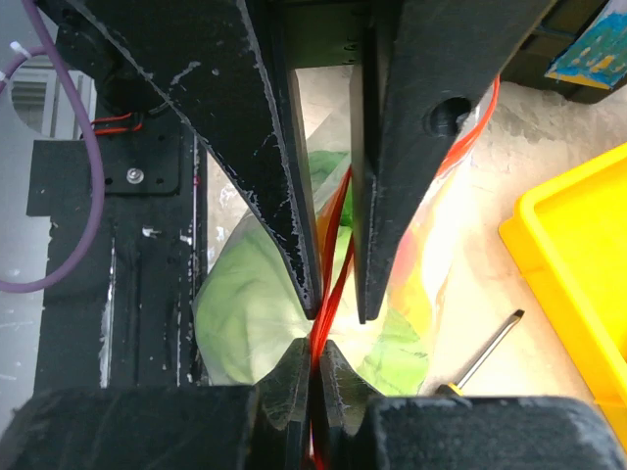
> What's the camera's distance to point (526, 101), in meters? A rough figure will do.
0.45
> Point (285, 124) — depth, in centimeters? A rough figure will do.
8
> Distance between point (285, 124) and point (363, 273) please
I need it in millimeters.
51
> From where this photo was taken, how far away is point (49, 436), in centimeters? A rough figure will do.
3
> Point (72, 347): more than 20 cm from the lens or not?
yes
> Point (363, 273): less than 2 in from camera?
no
